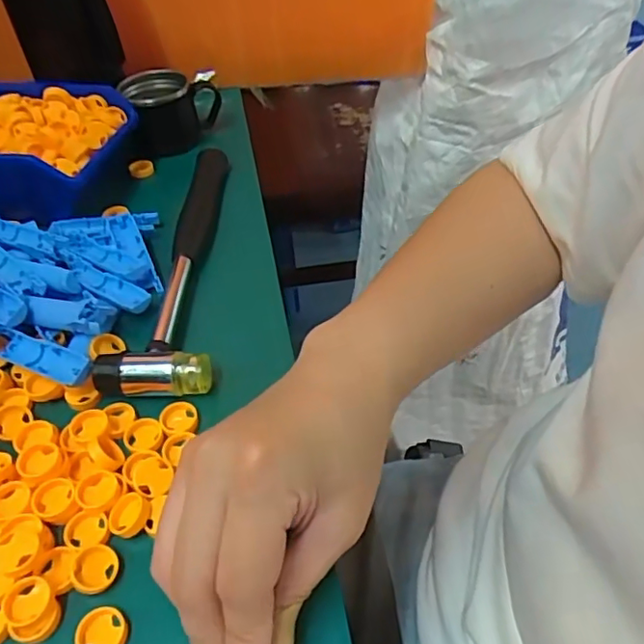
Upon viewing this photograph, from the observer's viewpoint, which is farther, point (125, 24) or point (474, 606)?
point (125, 24)

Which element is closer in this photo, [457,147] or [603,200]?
[603,200]

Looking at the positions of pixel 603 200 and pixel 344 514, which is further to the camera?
pixel 603 200

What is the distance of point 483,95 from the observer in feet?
1.49

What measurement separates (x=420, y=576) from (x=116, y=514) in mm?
194

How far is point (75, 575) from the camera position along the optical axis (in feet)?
0.82

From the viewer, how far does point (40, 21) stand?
46.1 centimetres

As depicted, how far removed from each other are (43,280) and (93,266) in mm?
33

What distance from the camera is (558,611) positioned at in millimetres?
254

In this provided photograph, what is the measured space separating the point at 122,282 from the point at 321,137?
2.553 feet

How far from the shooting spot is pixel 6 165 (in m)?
0.39

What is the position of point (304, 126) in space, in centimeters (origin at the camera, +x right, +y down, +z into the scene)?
(-3.2, -35.4, 104.8)

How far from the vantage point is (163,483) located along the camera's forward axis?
279 millimetres

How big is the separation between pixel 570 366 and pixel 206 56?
27.49 inches

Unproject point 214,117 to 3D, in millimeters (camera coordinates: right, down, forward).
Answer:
(-96, -184, 518)

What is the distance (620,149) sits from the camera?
278 millimetres

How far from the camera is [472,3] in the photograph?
2.359ft

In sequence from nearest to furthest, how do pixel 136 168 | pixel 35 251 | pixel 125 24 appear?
pixel 35 251
pixel 136 168
pixel 125 24

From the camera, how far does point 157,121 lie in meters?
0.47

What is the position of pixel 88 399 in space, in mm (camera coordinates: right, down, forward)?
(-128, 43, 318)

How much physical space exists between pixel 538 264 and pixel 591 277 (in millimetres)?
31

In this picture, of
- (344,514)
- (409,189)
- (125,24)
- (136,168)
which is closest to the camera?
(344,514)

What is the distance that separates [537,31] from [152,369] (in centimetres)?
69.3
